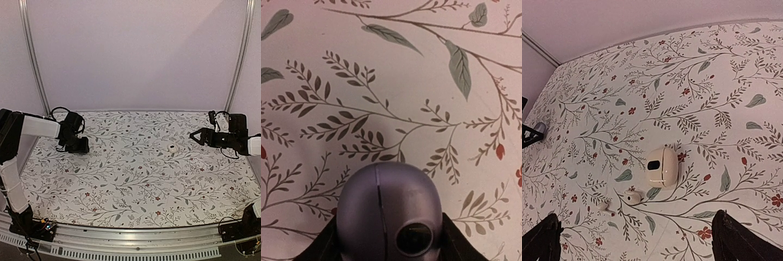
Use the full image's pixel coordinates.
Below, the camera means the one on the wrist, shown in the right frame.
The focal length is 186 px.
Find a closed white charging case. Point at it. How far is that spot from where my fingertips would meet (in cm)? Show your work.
Where the fingertips would meet: pixel (635, 224), depth ≈ 9.3 cm
Closed white charging case: pixel (661, 167), depth ≈ 22.9 cm
Ahead = object depth - fingertip depth = 22.9 - 9.3 = 13.6 cm
Right of the fingertips ≈ 3.5 cm
Down from the fingertips ≈ -0.5 cm
Total distance = √(ahead² + right² + down²) = √(13.6² + 3.5² + (-0.5)²) = 14.1 cm
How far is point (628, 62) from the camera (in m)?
0.441
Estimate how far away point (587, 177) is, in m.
0.331
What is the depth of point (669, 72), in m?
0.341
